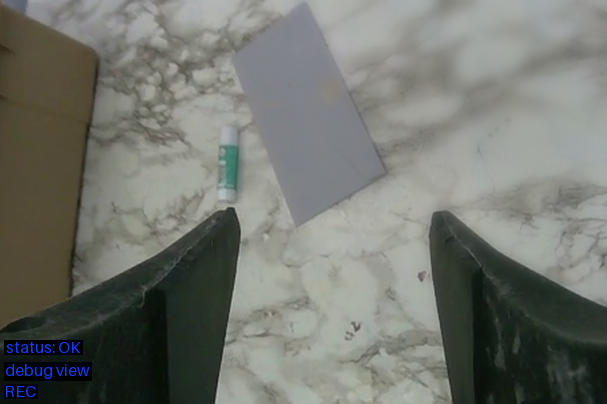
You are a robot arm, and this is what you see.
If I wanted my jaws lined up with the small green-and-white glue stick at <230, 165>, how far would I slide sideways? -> From here, 127 mm left.
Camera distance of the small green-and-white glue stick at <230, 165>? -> Somewhere near 574 mm.
